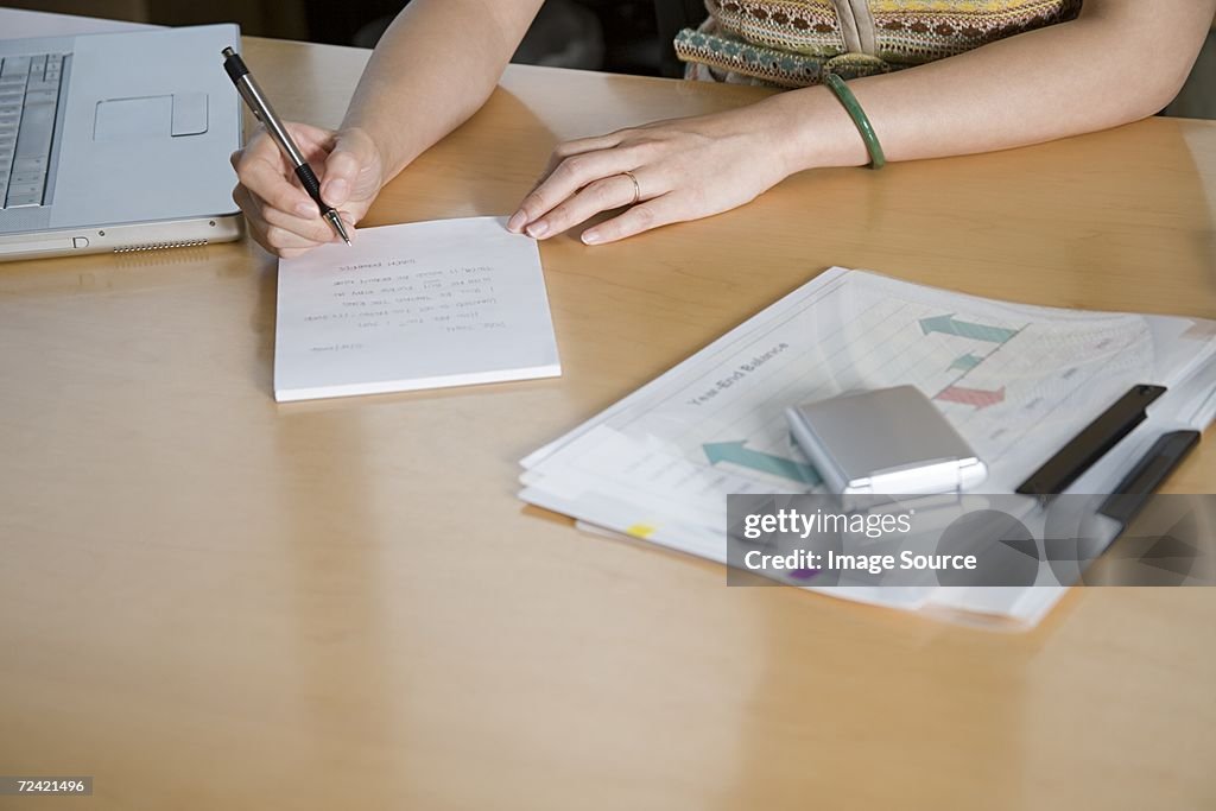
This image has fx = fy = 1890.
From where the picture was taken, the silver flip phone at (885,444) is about 865 millimeters away.
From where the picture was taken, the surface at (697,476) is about 880 millimeters away.
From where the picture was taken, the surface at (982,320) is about 975 millimeters away.
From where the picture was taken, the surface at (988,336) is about 960 millimeters away.
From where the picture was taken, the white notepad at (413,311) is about 1015 millimeters away.
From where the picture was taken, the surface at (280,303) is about 1037 millimeters away.
